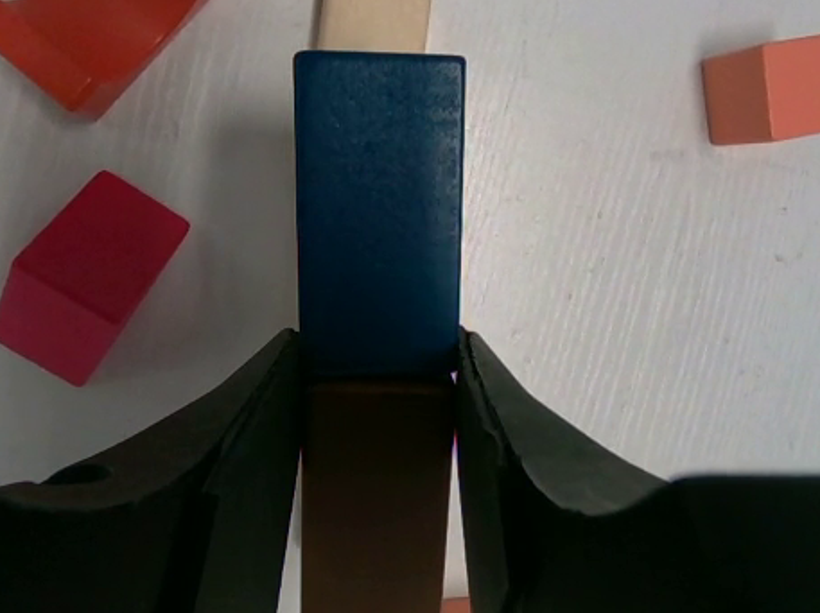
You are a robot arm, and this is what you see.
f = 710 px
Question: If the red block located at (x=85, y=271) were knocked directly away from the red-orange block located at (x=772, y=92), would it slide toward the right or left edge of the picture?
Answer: left

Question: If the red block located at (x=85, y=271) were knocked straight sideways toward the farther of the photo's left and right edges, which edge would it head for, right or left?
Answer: right

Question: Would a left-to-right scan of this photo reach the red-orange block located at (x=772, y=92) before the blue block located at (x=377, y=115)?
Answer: no

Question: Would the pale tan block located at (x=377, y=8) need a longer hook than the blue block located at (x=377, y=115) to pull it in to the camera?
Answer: yes

